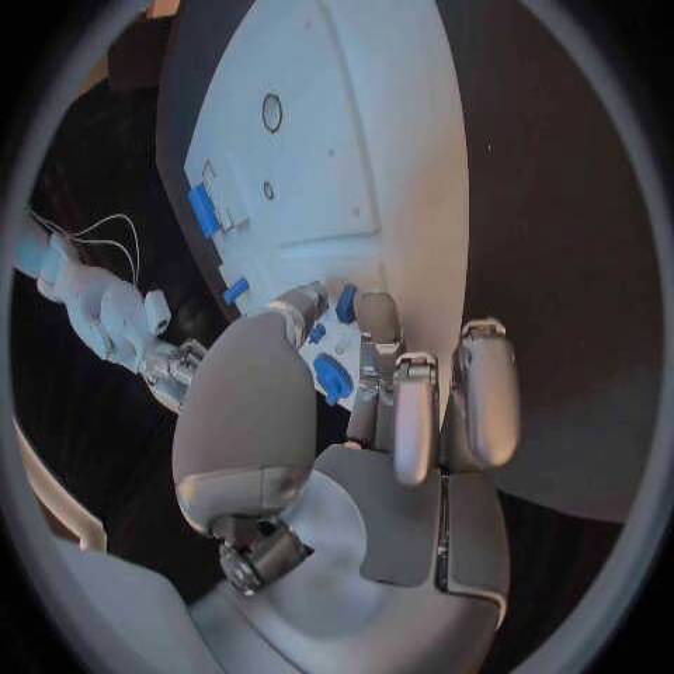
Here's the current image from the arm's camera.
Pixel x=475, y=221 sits 6.9 centimeters from the camera.
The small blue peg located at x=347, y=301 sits 12.4 centimeters from the camera.
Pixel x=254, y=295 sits 25.4 centimeters from the camera.
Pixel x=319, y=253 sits 13.5 centimeters from the camera.
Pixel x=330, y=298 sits 15.3 centimeters from the camera.
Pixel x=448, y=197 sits 7.0 centimeters from the camera.
